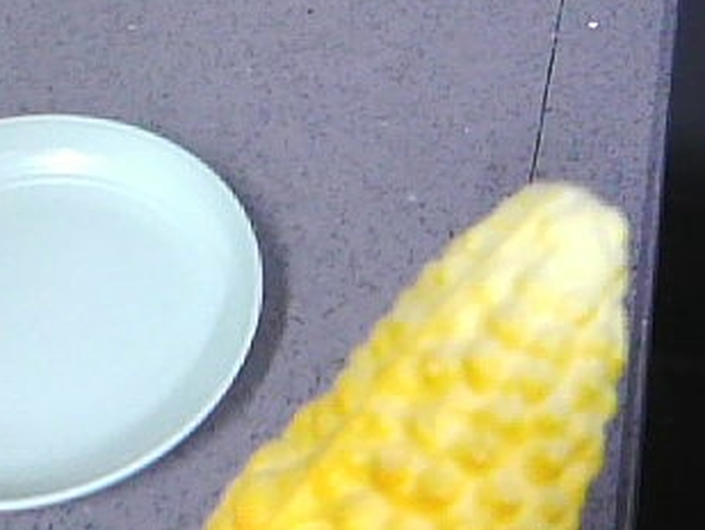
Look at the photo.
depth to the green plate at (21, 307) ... 487 mm.
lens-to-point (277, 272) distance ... 510 mm.
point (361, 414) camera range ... 107 mm.
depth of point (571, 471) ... 105 mm.
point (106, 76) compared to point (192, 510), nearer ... Point (192, 510).
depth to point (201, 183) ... 513 mm.
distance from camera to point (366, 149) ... 558 mm.
